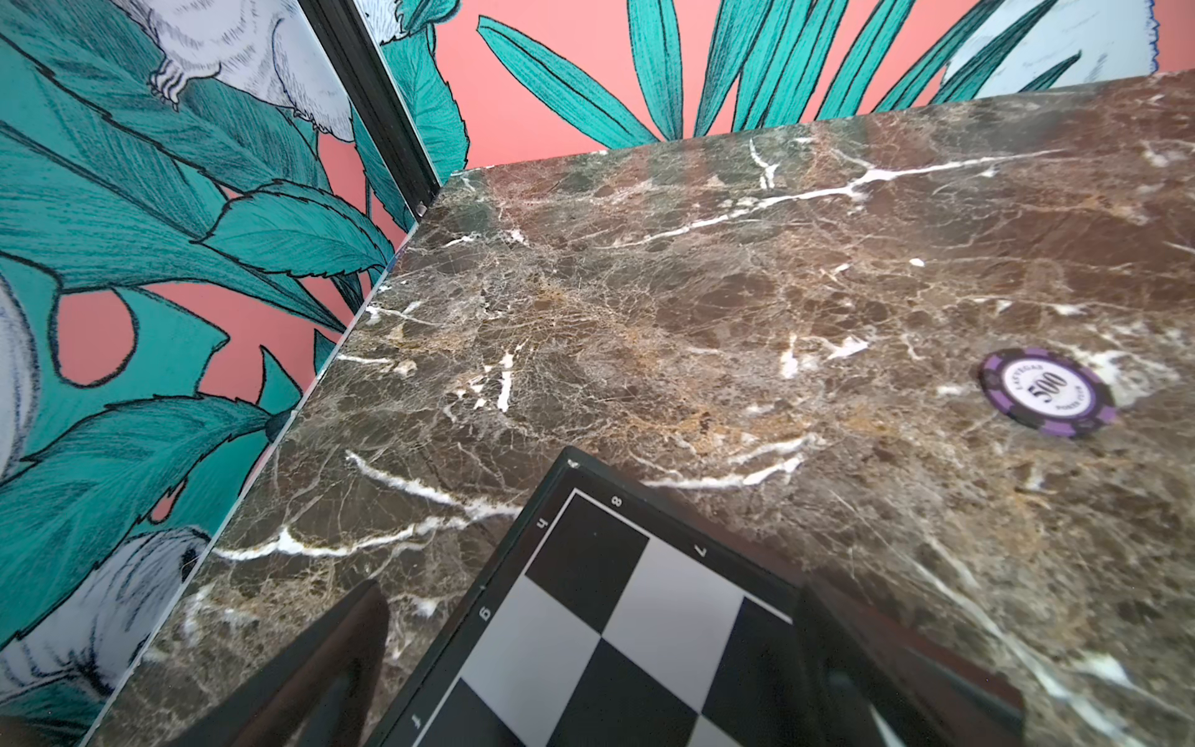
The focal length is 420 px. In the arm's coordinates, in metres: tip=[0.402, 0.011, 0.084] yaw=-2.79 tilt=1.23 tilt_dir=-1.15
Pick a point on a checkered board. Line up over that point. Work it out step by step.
Checkered board: pixel (601, 622)
Spot straight below the gripper: (614, 643)
Error right in the picture ≈ -0.003 m
Error up in the picture ≈ 0.005 m
Picture right, in the arm's axes = (cos(yaw), sin(yaw)) = (cos(-2.79), sin(-2.79)) = (-0.939, -0.344)
Picture up, in the arm's axes = (-sin(yaw), cos(yaw)) = (0.344, -0.939)
Move = error right × picture right + error up × picture up = -0.003 × (-0.939, -0.344) + 0.005 × (0.344, -0.939) = (0.005, -0.004) m
Goal = tip + move = (0.402, 0.011) + (0.005, -0.004) = (0.407, 0.007) m
Distance to move = √(0.005² + (-0.004)²) = 0.006 m
Already lined up (within 0.02 m)? 0.006 < 0.02, so yes
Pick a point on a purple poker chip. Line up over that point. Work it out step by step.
Purple poker chip: pixel (1047, 393)
Spot straight below the gripper: (614, 643)
Error right in the picture ≈ 0.177 m
Error up in the picture ≈ 0.078 m
Picture right, in the arm's axes = (cos(yaw), sin(yaw)) = (cos(-2.79), sin(-2.79)) = (-0.939, -0.344)
Picture up, in the arm's axes = (-sin(yaw), cos(yaw)) = (0.344, -0.939)
Move = error right × picture right + error up × picture up = 0.177 × (-0.939, -0.344) + 0.078 × (0.344, -0.939) = (-0.139, -0.134) m
Goal = tip + move = (0.402, 0.011) + (-0.139, -0.134) = (0.263, -0.123) m
Distance to move = √((-0.139)² + (-0.134)²) = 0.193 m
Already lined up (within 0.02 m)? 0.193 ≥ 0.02, so no
